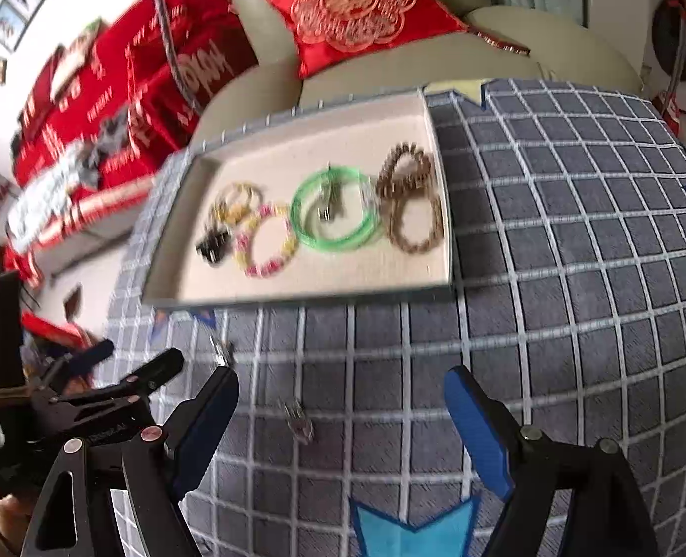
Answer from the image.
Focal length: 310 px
**Depth reading at the surface at 518,73, in cm?**
About 37.3 cm.

**Depth reading at the surface at 185,461, in cm?**
About 6.4 cm.

**Depth reading at the surface at 324,494, in cm?**
About 17.1 cm.

**Depth reading at the surface at 263,323, in cm?**
About 24.2 cm.

**Depth reading at the surface at 233,191, in cm?**
About 32.5 cm.

**Depth reading at the surface at 365,384, in cm?**
About 19.6 cm.

**Measure the surface at 297,143 to the surface at 233,191, straight line. Measure in cm.**
About 9.0 cm.

